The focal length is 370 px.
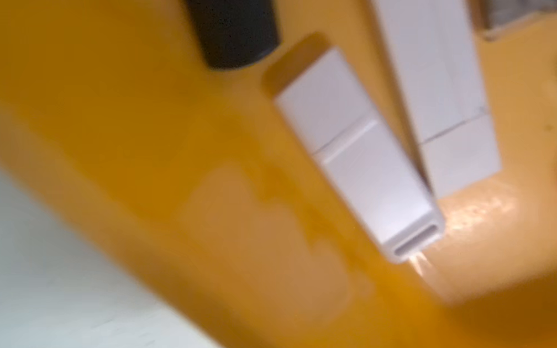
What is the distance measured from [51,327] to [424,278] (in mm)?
120

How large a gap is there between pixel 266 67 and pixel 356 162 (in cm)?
3.0

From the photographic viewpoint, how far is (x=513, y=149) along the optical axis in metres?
0.097

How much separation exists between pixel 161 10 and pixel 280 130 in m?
0.036

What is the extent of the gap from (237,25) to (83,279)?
0.084m

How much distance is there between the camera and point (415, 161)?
0.097 metres

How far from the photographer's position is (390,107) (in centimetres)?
9.4

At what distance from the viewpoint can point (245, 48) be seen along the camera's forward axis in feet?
0.275

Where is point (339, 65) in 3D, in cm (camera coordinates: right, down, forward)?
(1.3, -2.2, 8.7)

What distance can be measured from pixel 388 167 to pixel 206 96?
46mm

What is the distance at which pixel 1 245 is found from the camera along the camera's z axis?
0.107 meters

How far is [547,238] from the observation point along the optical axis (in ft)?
0.342

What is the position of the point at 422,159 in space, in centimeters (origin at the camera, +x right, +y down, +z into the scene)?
(3.6, -0.3, 9.4)

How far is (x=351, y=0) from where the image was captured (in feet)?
0.287

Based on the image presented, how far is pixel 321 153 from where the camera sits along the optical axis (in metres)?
0.092

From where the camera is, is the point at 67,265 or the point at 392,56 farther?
the point at 67,265

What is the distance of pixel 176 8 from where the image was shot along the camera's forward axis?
0.287 ft

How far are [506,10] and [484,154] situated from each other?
29 mm

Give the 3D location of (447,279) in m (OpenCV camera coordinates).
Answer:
(0.050, 0.030, 0.108)
